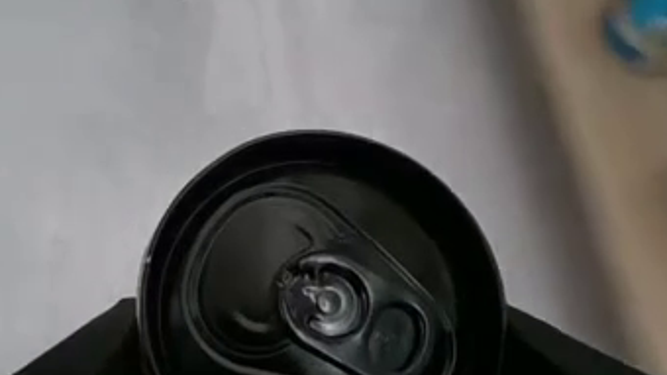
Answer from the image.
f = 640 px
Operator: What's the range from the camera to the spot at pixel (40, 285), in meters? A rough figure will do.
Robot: 0.27m
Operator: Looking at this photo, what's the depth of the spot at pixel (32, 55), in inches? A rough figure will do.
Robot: 12in
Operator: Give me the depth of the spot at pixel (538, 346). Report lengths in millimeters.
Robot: 89mm
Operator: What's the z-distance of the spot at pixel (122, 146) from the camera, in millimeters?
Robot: 302mm
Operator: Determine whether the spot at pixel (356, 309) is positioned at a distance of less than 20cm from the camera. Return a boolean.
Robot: True
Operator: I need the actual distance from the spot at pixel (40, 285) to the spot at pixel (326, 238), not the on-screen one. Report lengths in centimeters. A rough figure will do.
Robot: 20cm
